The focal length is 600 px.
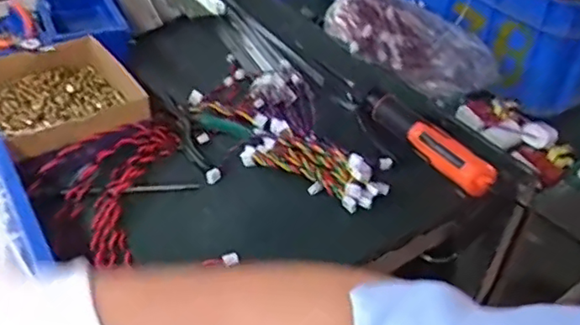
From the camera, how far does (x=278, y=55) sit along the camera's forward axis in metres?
0.881

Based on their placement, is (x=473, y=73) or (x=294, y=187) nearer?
(x=294, y=187)

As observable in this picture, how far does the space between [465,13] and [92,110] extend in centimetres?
63.2

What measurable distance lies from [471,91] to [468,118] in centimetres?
7.9

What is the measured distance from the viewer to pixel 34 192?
64.0cm

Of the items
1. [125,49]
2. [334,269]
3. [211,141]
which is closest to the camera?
[334,269]

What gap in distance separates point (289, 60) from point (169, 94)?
0.584ft

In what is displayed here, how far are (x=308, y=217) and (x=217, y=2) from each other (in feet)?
1.529

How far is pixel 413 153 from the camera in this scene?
724mm

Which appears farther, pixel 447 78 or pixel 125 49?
pixel 447 78

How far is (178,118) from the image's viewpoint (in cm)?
75.0

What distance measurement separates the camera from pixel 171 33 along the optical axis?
0.996 meters

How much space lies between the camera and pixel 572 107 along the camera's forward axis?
3.735 feet

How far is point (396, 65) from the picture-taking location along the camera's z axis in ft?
3.054

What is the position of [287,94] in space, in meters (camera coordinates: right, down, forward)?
(-0.003, -0.093, 0.821)

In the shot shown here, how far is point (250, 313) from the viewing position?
0.378 metres

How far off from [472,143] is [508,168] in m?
0.061

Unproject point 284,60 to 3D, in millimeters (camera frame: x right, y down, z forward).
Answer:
(-8, -146, 863)

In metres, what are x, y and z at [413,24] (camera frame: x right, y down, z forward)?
(0.191, -0.213, 0.922)

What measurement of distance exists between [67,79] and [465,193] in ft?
1.705

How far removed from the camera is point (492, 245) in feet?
2.659

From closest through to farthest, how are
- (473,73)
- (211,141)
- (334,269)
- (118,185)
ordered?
(334,269), (118,185), (211,141), (473,73)
